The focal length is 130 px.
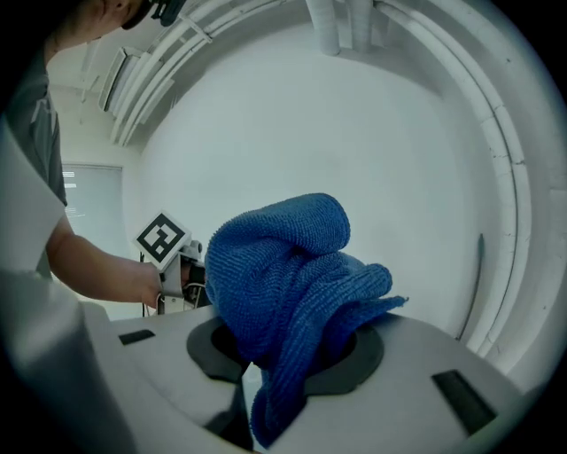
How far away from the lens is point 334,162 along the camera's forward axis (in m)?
0.54

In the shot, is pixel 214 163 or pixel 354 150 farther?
pixel 214 163

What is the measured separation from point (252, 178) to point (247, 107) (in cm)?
48.0

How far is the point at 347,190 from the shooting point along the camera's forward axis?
1.753 feet

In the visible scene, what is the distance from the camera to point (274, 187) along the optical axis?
0.65 metres

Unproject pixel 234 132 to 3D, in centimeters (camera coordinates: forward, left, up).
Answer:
(69.6, 30.9, 57.1)

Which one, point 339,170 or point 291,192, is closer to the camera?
point 339,170

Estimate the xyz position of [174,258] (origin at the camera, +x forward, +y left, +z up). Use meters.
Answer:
(0.149, 0.150, -0.044)

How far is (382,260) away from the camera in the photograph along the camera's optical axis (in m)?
0.51

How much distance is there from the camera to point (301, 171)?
59.5cm

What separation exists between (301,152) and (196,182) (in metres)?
0.75

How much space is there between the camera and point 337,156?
532mm

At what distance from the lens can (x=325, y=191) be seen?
566 millimetres

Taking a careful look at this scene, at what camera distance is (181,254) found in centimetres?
15.6

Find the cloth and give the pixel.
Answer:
(283, 267)

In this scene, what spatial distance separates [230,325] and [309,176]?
0.61 meters

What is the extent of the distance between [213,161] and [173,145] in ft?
2.20
